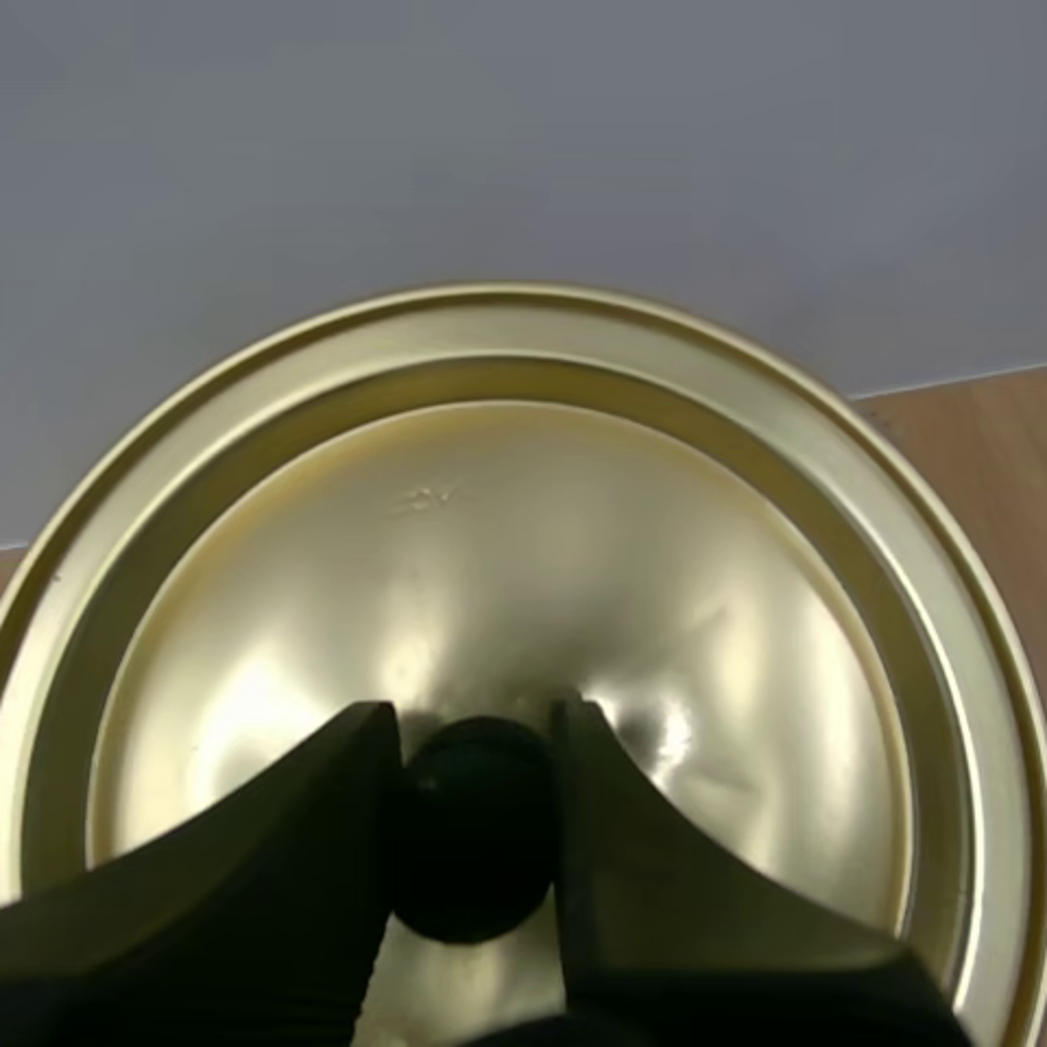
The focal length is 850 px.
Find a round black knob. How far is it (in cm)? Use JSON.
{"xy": [476, 851], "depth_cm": 11.5}
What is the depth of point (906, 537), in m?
0.132
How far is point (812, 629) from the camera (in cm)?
13.9
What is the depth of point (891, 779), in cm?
13.5
